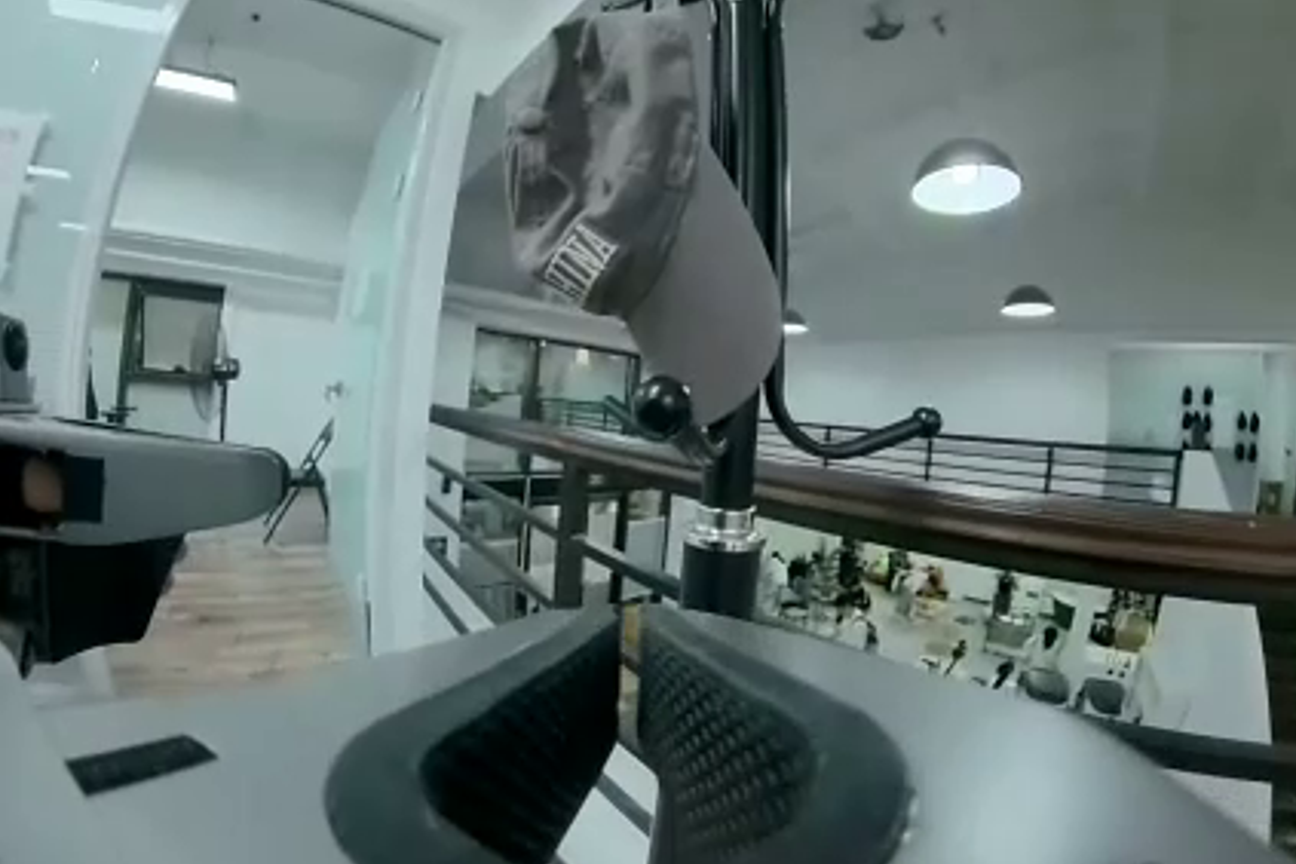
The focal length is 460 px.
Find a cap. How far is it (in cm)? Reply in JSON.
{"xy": [629, 222], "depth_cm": 22.2}
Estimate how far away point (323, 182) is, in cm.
333.8
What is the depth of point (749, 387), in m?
0.234
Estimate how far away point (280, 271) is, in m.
3.260
